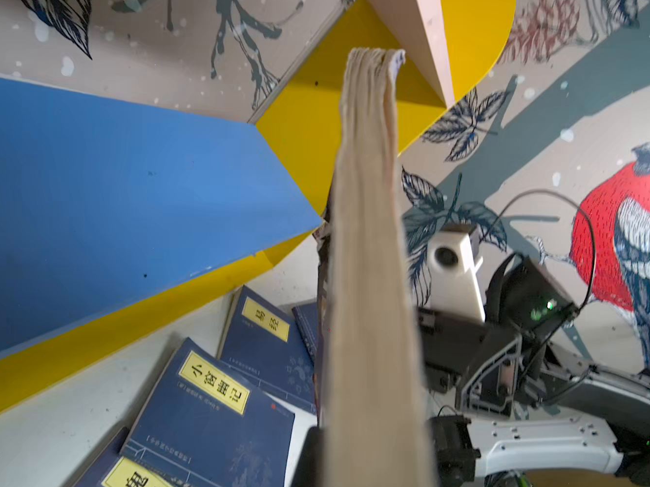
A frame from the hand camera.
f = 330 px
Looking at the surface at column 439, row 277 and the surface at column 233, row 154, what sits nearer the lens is the surface at column 439, row 277.
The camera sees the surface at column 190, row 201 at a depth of 353 mm.
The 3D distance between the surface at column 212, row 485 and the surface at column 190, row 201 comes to 273 mm.
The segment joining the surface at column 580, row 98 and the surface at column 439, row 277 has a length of 552 mm.
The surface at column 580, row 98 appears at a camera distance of 603 mm.
